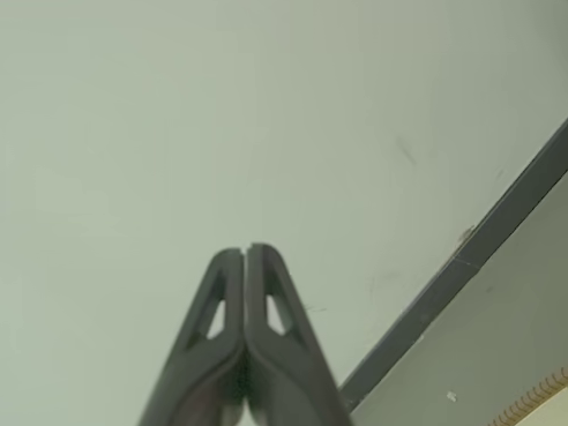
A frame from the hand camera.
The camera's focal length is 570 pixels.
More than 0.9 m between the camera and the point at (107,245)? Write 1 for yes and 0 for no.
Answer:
0
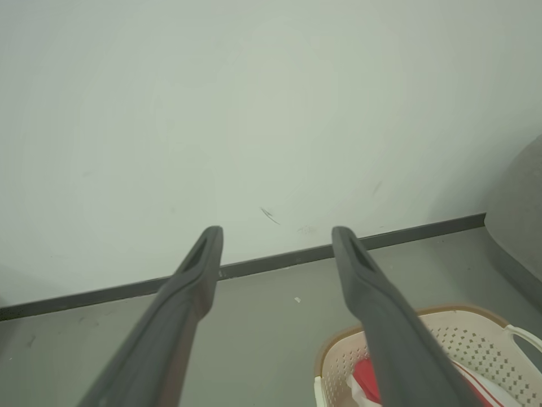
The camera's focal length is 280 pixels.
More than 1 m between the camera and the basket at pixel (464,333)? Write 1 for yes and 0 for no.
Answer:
0
